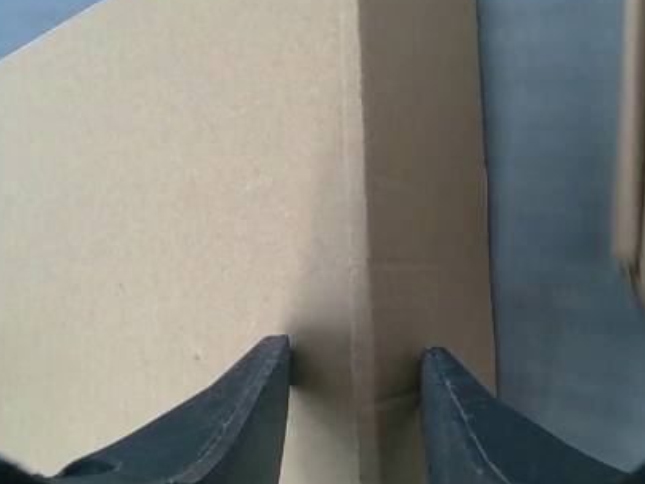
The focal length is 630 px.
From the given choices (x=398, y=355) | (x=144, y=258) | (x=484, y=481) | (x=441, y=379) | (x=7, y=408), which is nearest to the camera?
(x=484, y=481)

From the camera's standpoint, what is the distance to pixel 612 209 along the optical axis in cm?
15.9

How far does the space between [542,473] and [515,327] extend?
0.108 m

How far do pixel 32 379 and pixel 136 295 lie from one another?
7.5 centimetres

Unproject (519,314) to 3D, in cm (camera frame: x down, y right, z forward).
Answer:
(2.1, 5.6, 17.4)

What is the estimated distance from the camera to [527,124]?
0.578 feet

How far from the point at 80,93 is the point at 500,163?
138 mm

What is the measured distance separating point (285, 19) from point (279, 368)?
0.272 ft

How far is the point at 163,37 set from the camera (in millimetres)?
186

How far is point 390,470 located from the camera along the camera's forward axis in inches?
5.22

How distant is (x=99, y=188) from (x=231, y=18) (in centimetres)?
7.3

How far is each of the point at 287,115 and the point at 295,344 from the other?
5.5 cm

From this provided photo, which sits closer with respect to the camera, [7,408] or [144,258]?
[144,258]

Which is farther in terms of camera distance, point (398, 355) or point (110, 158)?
point (110, 158)

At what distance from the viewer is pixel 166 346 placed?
18.1cm

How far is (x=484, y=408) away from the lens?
0.324 ft

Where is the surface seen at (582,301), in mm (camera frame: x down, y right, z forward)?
(16, 70, 163)

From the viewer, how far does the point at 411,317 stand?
14.3 cm

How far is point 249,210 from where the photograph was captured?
160mm

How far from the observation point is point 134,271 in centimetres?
19.1

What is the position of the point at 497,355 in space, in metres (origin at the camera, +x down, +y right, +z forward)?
(0.033, 0.051, 0.178)

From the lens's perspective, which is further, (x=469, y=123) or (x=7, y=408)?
(x=7, y=408)

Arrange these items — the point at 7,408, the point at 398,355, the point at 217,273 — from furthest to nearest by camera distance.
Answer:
the point at 7,408 → the point at 217,273 → the point at 398,355
